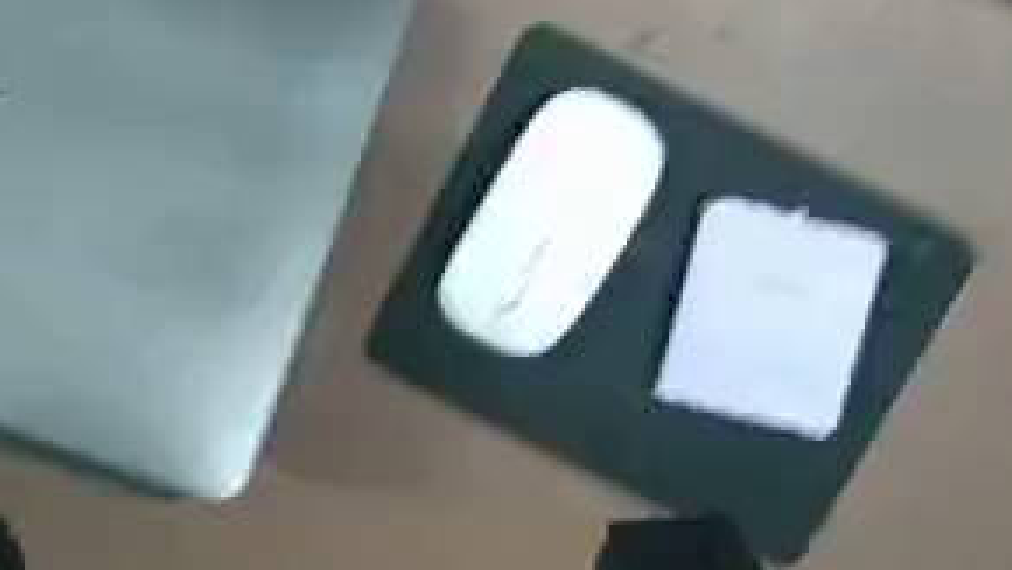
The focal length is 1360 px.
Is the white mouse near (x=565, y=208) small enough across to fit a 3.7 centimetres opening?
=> no
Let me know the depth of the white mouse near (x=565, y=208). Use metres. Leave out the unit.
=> 0.54
